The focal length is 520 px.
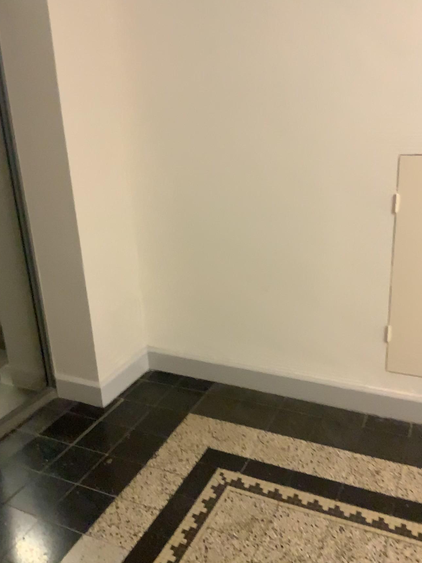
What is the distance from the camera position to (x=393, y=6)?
6.44 ft

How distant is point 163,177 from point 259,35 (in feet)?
2.70

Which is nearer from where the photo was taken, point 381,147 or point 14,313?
point 381,147

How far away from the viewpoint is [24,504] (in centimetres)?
209

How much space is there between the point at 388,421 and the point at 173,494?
1064 millimetres

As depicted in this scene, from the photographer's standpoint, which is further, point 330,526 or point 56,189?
point 56,189

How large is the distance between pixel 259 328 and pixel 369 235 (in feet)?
2.47

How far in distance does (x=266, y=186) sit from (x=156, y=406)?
125 cm

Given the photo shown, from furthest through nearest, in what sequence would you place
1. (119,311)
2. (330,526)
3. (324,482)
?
(119,311) → (324,482) → (330,526)

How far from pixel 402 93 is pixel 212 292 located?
1305mm

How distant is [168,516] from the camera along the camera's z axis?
1.99 metres

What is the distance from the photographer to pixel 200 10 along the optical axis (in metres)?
2.32

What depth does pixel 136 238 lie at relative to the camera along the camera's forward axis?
280cm

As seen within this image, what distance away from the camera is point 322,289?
2.46m

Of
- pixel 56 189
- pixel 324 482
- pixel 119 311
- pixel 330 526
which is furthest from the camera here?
pixel 119 311

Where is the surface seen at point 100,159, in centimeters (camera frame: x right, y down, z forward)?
(-52, -58, 247)

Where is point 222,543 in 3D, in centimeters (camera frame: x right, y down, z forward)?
(4, 92, 185)

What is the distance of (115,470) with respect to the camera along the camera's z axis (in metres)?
2.27

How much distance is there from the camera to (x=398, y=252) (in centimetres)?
224

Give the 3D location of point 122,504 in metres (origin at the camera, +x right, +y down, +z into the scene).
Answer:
(-0.35, 0.87, 2.07)

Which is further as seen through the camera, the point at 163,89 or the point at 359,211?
the point at 163,89

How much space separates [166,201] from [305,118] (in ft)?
2.77

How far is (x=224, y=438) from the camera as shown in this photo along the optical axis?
2.44m
